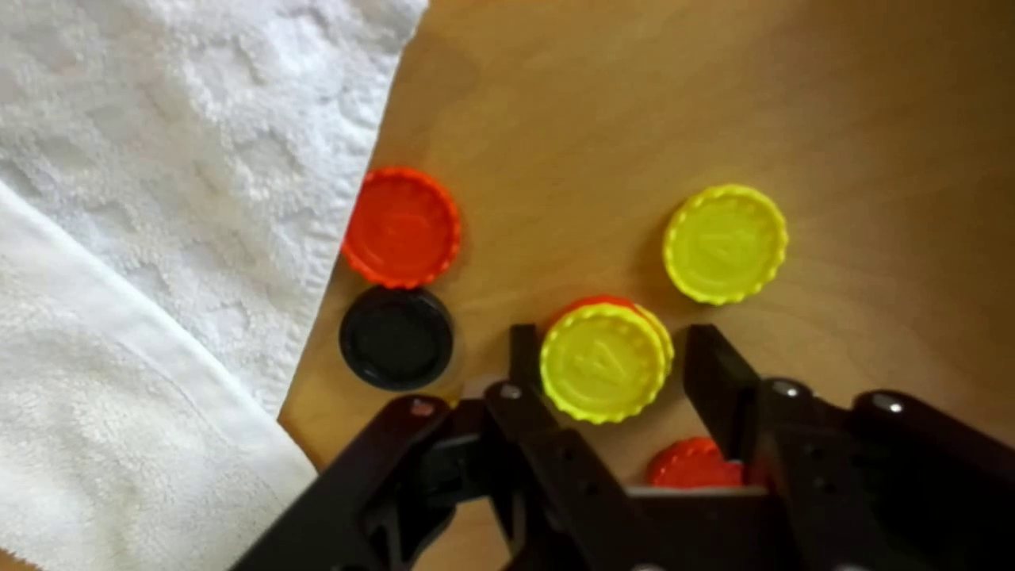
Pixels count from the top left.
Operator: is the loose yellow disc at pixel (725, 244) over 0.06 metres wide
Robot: No
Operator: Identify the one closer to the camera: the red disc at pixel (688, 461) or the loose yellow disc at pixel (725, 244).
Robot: The loose yellow disc, it seems.
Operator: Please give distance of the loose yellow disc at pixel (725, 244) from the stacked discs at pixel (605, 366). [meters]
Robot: I'd say 0.045 metres.
